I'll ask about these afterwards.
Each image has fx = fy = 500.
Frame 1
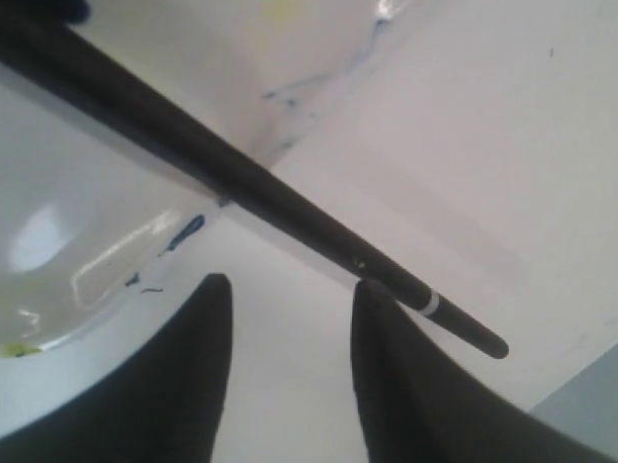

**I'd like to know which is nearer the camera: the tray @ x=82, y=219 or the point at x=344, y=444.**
The tray @ x=82, y=219.

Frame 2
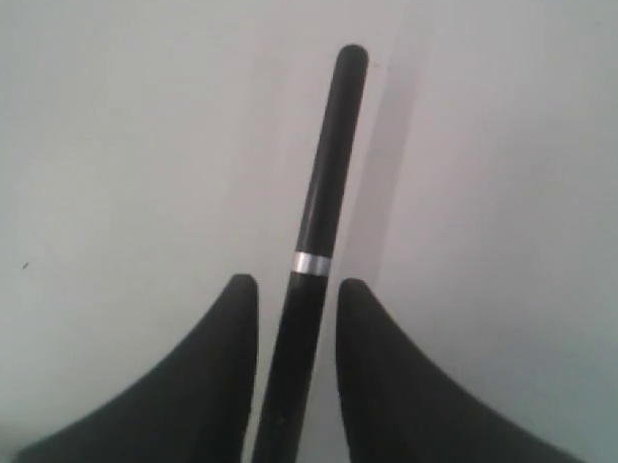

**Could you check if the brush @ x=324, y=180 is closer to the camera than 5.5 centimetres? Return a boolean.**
False

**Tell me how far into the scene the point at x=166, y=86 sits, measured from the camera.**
16.5 centimetres.

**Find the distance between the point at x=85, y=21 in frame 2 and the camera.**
17.0 centimetres.

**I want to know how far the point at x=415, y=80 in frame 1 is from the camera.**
14.4 centimetres.

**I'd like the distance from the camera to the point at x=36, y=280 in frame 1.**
14.1 centimetres.

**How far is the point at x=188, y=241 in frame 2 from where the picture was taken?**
15.6 centimetres.

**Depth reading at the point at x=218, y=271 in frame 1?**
16.2 centimetres.

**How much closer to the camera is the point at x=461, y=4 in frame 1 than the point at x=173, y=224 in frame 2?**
2.2 centimetres.

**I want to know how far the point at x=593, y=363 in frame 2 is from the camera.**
15.0 centimetres.

